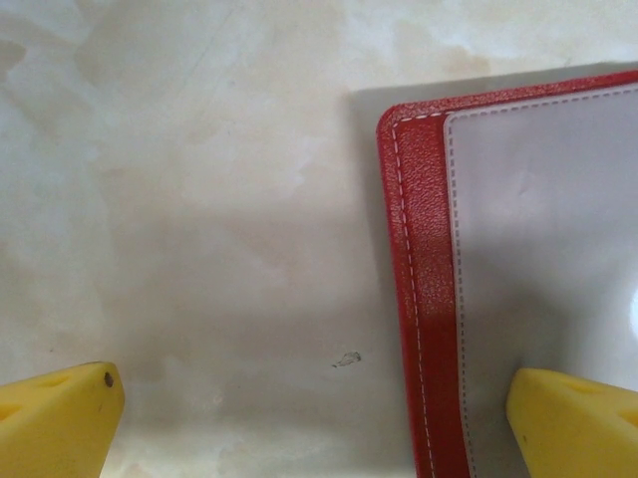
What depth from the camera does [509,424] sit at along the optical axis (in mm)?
96

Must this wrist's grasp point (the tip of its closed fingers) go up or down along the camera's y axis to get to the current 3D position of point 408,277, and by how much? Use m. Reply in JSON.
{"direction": "up", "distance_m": 0.026}

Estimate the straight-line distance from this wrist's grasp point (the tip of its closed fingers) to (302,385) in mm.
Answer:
5

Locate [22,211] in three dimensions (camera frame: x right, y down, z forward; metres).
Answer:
(-0.071, -0.008, 0.095)

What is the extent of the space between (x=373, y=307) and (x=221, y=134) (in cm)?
5.4

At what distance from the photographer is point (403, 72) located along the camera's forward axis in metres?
0.088

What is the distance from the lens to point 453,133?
0.084m

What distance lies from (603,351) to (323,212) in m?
0.073

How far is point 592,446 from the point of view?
68 millimetres

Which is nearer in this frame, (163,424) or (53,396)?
(53,396)

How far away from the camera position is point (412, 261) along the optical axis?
0.088 metres

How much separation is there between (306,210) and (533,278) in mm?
54

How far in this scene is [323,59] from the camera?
89 millimetres

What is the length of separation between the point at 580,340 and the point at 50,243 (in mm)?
129

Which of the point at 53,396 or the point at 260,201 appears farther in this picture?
the point at 260,201

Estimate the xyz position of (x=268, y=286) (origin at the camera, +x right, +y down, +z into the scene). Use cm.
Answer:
(-1.1, 1.1, 9.5)

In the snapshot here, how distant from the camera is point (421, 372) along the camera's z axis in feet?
0.302

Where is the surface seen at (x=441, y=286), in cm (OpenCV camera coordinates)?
(2.9, 1.0, 8.9)

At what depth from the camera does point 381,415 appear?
3.86 inches

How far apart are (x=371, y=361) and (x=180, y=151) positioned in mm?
68

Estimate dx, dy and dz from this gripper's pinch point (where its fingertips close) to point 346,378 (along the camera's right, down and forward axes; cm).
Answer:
(0.8, 0.0, 0.3)

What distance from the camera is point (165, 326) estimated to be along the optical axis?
0.097 meters

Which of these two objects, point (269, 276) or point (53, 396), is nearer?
point (53, 396)

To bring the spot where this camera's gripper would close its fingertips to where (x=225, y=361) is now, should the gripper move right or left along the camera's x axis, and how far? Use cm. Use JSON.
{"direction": "left", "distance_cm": 2.2}
